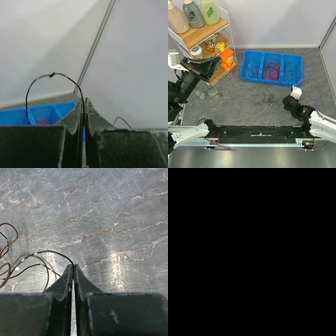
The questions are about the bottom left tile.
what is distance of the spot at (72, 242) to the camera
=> 19.0 cm
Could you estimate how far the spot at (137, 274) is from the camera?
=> 18.2 cm
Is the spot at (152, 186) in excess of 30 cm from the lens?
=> No
